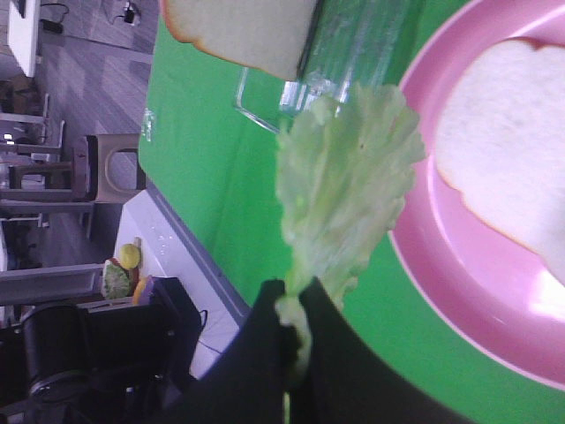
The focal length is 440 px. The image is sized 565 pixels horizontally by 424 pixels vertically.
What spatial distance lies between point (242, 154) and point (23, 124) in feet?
14.024

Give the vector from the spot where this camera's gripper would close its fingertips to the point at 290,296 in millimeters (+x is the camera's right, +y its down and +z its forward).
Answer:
(2, -7, -16)

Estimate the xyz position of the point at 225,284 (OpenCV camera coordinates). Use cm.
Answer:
(-14.2, 22.6, 111.4)

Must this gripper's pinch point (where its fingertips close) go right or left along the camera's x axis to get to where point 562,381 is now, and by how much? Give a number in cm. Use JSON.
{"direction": "right", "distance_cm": 13.7}

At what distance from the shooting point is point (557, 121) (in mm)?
221

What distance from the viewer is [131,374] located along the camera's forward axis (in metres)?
0.499

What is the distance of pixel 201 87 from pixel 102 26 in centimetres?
287.1

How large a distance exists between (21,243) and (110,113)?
224.2cm

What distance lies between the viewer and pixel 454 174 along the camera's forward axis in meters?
0.265

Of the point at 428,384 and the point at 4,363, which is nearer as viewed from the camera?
the point at 428,384

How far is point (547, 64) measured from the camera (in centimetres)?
22.7

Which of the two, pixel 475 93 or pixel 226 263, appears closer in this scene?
pixel 475 93

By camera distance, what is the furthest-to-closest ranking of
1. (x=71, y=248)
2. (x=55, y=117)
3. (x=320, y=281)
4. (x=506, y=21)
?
(x=55, y=117), (x=71, y=248), (x=506, y=21), (x=320, y=281)

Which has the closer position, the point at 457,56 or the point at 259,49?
the point at 457,56

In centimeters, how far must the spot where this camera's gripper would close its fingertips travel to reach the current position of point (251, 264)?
36.0

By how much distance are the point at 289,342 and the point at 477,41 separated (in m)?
0.240

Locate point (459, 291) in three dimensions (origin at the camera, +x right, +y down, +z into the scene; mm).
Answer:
(109, 59, 273)

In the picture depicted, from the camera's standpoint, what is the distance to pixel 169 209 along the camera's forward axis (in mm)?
1338

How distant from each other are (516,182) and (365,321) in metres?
0.167

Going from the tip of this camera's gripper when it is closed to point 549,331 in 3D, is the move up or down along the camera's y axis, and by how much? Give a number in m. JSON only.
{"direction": "down", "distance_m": 0.042}

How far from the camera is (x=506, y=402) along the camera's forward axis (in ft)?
0.869

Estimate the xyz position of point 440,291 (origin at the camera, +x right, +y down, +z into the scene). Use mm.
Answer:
(98, 60, 274)

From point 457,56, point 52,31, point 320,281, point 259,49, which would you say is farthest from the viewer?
point 52,31

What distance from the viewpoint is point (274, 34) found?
0.381 metres

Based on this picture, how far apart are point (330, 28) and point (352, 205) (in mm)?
303

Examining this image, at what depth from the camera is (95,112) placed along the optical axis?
120.47 inches

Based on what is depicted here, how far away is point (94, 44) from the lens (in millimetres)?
2137
